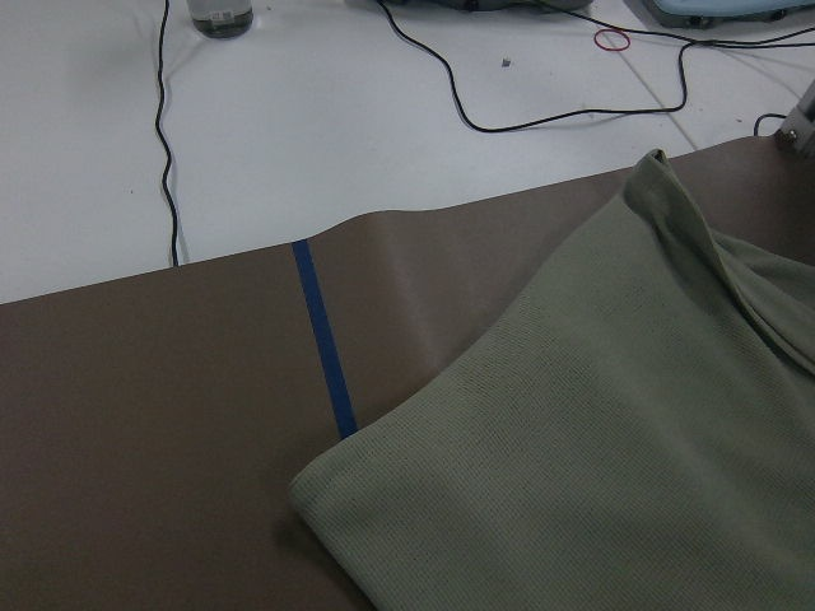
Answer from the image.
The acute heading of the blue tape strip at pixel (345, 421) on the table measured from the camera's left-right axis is 73 deg.
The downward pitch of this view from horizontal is 58 deg.
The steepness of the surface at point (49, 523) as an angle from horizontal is 0 deg.
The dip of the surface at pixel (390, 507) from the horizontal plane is 1 deg.
